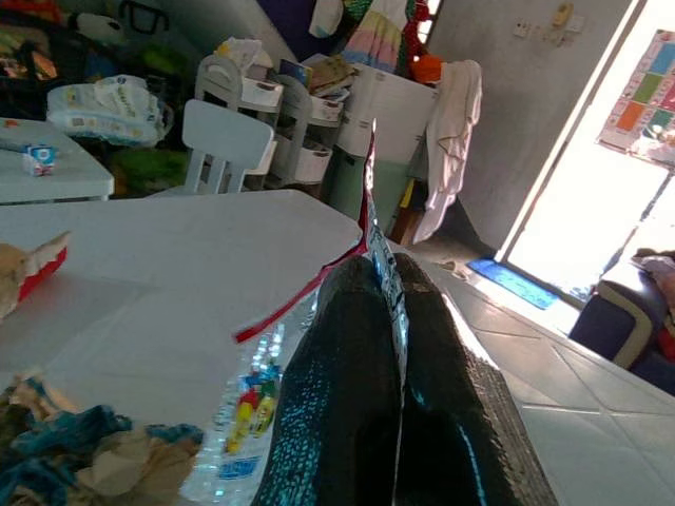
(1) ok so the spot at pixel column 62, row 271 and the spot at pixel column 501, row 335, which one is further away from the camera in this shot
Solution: the spot at pixel column 501, row 335
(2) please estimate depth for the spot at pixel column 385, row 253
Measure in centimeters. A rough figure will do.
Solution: 9 centimeters
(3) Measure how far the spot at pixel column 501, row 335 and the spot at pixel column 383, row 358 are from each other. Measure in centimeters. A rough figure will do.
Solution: 50 centimeters
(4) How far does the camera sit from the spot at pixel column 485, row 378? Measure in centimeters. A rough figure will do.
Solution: 6 centimeters
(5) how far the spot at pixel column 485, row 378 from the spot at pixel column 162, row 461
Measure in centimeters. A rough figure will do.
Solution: 17 centimeters
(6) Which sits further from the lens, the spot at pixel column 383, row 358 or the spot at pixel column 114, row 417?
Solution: the spot at pixel column 114, row 417
